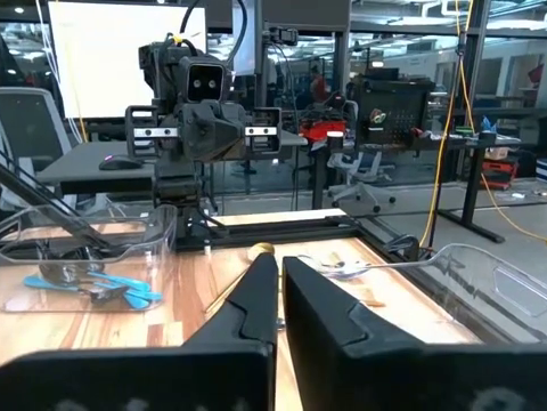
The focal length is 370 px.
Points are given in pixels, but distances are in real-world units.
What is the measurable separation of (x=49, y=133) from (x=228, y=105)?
191.4 cm

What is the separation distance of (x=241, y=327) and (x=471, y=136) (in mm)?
3132

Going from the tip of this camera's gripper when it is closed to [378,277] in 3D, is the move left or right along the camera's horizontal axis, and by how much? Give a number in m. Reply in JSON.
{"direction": "right", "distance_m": 0.168}

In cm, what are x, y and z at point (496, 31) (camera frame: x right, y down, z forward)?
(236.4, -185.0, 401.7)

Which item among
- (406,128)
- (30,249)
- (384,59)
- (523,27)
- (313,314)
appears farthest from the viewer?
(523,27)

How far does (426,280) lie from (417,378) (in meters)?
0.569

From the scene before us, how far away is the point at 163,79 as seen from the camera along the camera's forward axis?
45.9cm

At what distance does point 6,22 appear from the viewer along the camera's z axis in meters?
2.816

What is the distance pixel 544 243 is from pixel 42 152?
357.2 centimetres

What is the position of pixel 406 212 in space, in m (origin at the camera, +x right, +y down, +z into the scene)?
(1.268, 0.071, 3.610)

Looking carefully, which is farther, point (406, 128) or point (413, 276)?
point (406, 128)

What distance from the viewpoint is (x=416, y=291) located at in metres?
0.576

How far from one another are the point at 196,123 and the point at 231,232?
0.402 meters

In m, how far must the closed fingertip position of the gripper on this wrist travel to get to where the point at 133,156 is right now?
0.335

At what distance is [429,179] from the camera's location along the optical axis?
394.1cm

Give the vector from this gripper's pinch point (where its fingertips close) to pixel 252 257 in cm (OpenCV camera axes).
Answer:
(-4.3, 7.4, 54.9)

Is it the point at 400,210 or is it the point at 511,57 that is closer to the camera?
the point at 400,210

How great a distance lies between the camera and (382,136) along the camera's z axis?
236.8 centimetres

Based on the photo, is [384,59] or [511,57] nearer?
[384,59]

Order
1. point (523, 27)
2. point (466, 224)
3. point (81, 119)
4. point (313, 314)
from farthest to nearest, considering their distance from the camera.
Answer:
point (523, 27) > point (466, 224) > point (81, 119) > point (313, 314)

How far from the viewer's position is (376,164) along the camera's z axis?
3.582 m

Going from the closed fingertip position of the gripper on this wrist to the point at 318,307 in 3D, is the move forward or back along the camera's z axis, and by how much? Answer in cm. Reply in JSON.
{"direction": "back", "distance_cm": 3.7}

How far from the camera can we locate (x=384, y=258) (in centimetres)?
67.8

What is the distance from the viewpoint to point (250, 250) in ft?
2.224

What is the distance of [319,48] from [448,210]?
1930 mm

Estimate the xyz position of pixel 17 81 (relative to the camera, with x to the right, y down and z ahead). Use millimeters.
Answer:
(-2161, -1044, 2955)

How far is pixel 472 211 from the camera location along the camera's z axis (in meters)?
3.245
